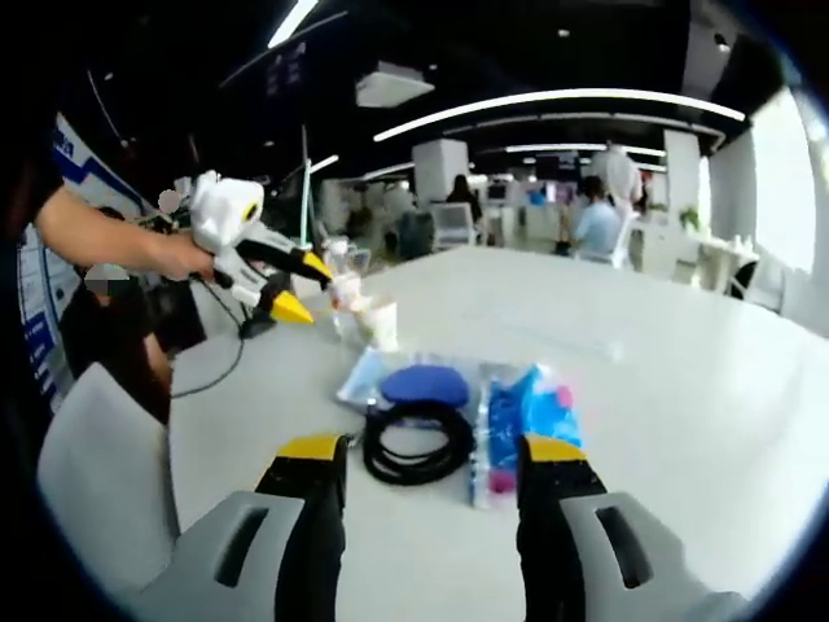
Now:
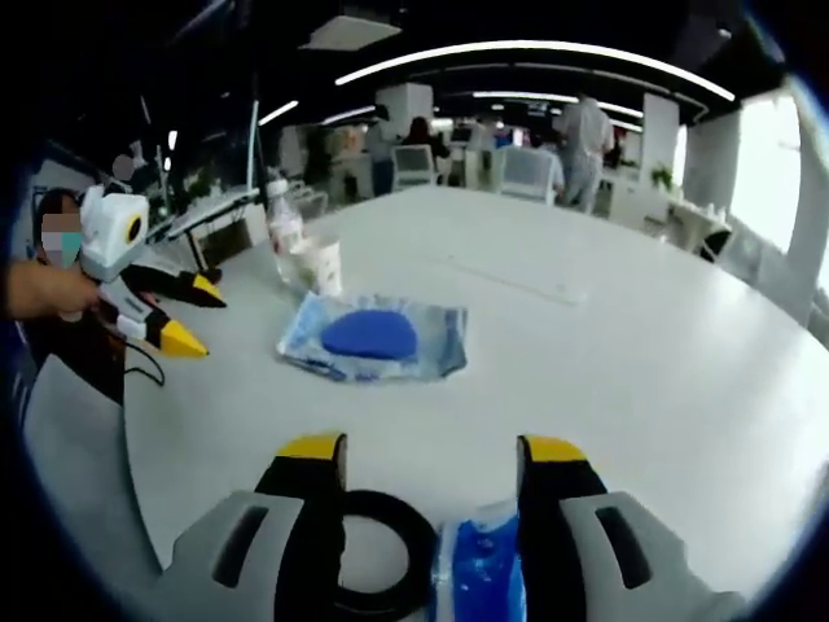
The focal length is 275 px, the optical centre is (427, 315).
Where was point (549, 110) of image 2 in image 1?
[578, 161]
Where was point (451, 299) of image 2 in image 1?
[498, 355]
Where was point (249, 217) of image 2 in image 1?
hidden
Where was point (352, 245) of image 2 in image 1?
[407, 305]
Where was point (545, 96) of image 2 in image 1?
[573, 146]
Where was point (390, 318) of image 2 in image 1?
[443, 372]
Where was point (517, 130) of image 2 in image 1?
[550, 184]
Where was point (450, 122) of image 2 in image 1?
[485, 178]
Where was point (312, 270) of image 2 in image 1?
[371, 327]
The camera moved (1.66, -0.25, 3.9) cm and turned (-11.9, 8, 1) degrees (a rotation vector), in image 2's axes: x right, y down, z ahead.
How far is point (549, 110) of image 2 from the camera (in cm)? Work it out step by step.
In image 1: (578, 161)
Lens distortion: too large to triangulate
Depth ≈ 224.6 cm
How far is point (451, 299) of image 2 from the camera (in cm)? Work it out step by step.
In image 1: (498, 355)
Lens distortion: small
With the camera's turn undone = (498, 355) rotated by (11.9, -8, -1) degrees = (458, 296)
Disparity in x = 458 - 451 = 7 px, too small to triangulate
Depth ≈ 36.9 cm
